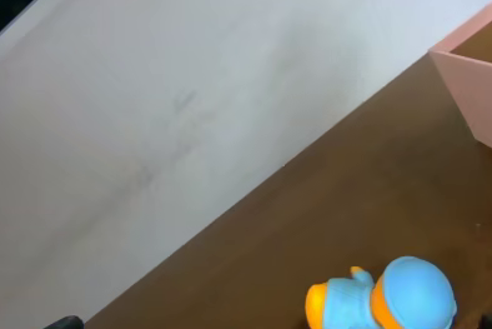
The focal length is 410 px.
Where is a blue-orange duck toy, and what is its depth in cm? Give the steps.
Location: (364, 314)
Endpoints: (308, 323), (452, 293)
Apparent size = sqrt((452 - 308)^2 + (323 - 293)^2) = 147 px
Actual size: about 10.2 cm
Distance = focal length * actual size / apparent size = 410 * 10.2 / 147 = 28.4 cm
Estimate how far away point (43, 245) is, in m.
0.628
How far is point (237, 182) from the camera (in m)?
0.637
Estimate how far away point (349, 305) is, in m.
0.280
